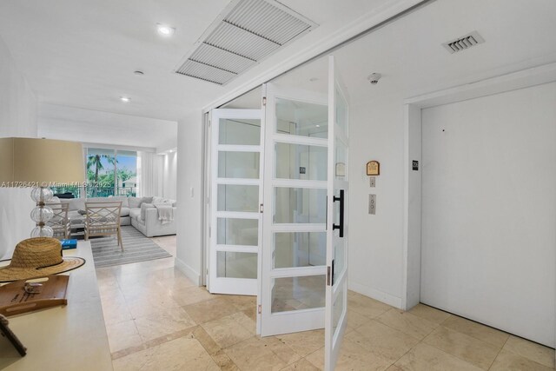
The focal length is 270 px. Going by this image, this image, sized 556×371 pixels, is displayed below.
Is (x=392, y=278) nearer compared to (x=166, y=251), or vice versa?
(x=392, y=278)

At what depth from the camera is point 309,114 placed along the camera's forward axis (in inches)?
99.1

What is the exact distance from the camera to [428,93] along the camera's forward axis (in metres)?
2.68

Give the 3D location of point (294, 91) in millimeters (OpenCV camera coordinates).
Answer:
(153, -845, 2406)

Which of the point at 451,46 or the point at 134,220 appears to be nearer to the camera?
the point at 451,46

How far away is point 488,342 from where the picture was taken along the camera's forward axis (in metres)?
2.30

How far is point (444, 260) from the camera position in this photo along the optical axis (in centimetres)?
287

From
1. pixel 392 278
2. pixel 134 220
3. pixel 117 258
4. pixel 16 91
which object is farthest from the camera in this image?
pixel 134 220

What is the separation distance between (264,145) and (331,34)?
1.00 m

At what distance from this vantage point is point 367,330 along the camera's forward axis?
2.46 meters

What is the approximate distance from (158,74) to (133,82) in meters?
0.40

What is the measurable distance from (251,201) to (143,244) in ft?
11.9

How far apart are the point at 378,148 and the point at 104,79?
2.98 m

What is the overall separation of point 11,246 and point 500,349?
4.00 metres

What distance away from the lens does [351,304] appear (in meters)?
2.98

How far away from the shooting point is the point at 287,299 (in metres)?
2.62

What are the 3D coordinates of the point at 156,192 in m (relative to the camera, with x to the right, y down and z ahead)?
(-4.57, 0.26, 10.07)

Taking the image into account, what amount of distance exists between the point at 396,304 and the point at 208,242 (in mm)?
2305

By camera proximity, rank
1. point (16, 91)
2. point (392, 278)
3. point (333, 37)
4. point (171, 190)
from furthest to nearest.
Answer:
point (171, 190) > point (392, 278) > point (16, 91) > point (333, 37)

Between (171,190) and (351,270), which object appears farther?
(171,190)

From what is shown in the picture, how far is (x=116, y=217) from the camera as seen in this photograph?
537cm

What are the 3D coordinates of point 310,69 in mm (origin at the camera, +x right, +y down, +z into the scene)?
(282, -1002, 2316)

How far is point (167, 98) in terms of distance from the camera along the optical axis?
3.20 meters
